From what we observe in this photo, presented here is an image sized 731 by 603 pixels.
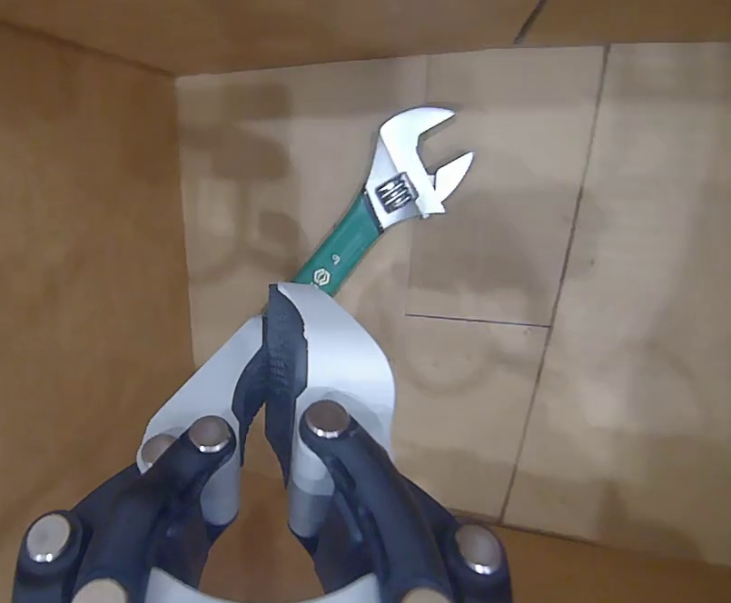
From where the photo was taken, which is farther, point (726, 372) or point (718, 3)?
point (726, 372)

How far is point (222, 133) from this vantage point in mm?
200

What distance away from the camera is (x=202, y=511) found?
8.0 cm

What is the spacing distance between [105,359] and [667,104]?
0.771 ft

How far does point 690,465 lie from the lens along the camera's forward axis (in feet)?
0.701

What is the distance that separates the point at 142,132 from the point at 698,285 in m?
0.235

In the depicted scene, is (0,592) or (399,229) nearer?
(0,592)

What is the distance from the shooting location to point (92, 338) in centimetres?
15.3

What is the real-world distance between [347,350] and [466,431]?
147 millimetres

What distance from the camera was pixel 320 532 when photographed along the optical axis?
3.49 inches

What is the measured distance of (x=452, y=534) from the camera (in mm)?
74

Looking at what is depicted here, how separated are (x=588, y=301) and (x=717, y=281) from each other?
1.81 inches

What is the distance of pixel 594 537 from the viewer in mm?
233

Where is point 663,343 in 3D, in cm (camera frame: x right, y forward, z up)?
(12.2, 20.1, -1.8)

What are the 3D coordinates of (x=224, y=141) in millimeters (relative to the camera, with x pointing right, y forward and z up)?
(-68, 201, 77)

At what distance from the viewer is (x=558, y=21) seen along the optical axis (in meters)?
0.147

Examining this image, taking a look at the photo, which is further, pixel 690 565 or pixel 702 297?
pixel 690 565

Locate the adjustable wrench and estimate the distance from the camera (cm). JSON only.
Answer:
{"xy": [383, 208], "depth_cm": 19.0}
